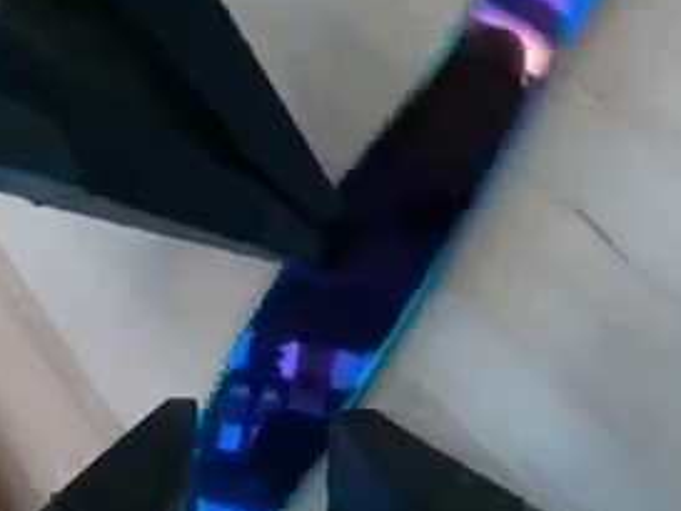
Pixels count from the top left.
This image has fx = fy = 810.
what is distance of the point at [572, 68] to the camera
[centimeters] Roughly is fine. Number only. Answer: 11
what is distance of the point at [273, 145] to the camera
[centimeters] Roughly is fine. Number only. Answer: 10
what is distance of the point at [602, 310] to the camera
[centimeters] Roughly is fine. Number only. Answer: 10
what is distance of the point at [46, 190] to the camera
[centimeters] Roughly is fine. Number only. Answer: 9
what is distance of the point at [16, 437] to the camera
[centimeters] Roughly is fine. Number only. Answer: 13
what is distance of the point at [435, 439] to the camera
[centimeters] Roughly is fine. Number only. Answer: 11
